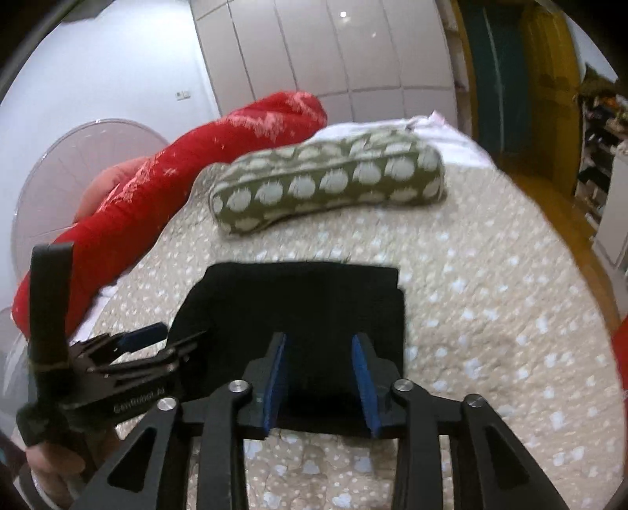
The camera's distance to the spot at pixel (x=501, y=290) comes out to 196 mm.
The camera's distance to the spot at pixel (x=249, y=257) comes out to 357 mm.
The camera's distance to the spot at pixel (x=424, y=154) comes out to 296 mm.
The camera's distance to the spot at pixel (x=146, y=168) comes out to 488 mm.
The camera's distance to the spot at pixel (x=319, y=213) comes out to 393 mm.
The camera's distance to the spot at pixel (x=167, y=238) comes out to 484 mm.
From the spot at pixel (x=435, y=357) to the spot at pixel (x=501, y=290) it is 108 mm.
Measured from the camera, the spot at pixel (x=435, y=357) is 175 mm away.
